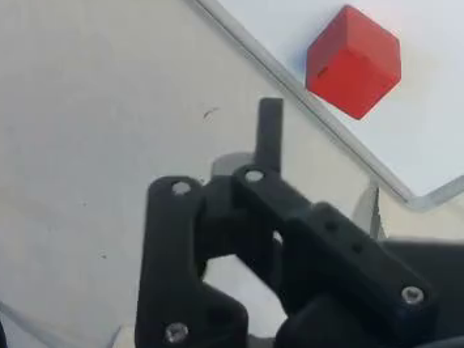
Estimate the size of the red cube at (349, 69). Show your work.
Physical size ≈ 6.7 cm
Edge pixels: (327, 101), (380, 26)
Apparent size = √((380 - 327)² + (101 - 26)²) = 92 px
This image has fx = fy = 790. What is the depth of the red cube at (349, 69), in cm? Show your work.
Distance = focal length × physical size / apparent size = 790 × 6.7 / 92 = 57.5 cm
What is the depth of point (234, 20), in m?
0.583
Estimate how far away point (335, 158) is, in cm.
68.7
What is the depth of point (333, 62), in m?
0.541
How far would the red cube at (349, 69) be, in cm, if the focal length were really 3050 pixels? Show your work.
Distance = focal length × physical size / apparent size = 3050 × 6.7 / 92 = 222.1 cm
